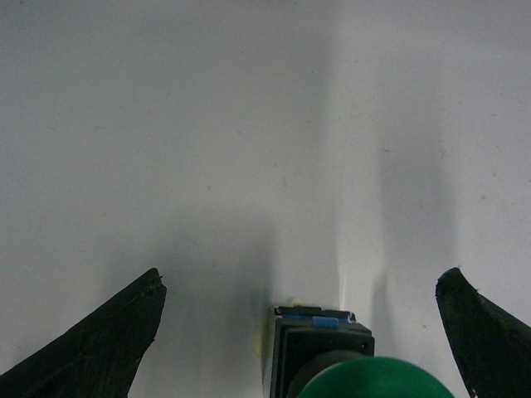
[request] Please find the distance between the green button seen at (362, 377) and the gripper's fingertips.
[reply] 0.040 m
